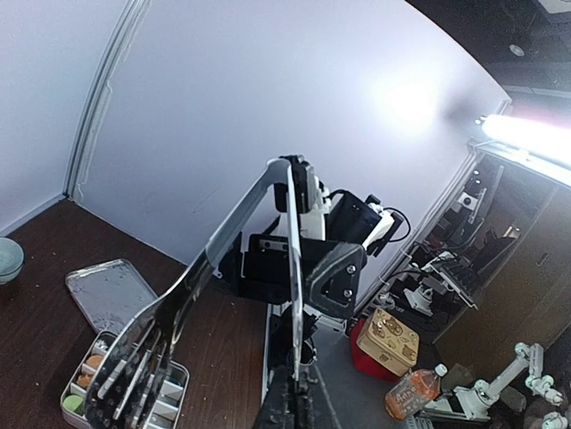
What distance is the flat metal tray at pixel (111, 290) from the camera at?
about 58.8 centimetres
For this image, determine the depth of the box at pixel (76, 403).
about 32.2 centimetres
Depth of the spot at (102, 63) from the viewer?
about 62.2 centimetres
